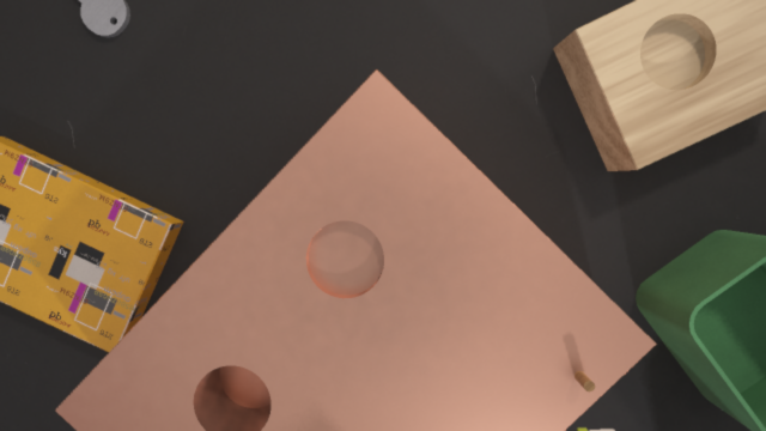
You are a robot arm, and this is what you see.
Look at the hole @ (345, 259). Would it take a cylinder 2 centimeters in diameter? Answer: yes
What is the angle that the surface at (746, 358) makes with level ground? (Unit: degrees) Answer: 0
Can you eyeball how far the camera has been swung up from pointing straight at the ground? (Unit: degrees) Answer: 4
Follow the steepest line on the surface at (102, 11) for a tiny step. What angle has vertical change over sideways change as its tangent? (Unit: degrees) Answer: 0
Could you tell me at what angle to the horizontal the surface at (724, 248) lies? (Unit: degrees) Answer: 90
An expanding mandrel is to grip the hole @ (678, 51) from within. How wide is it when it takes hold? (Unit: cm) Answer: 3
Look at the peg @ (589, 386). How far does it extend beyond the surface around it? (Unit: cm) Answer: 1
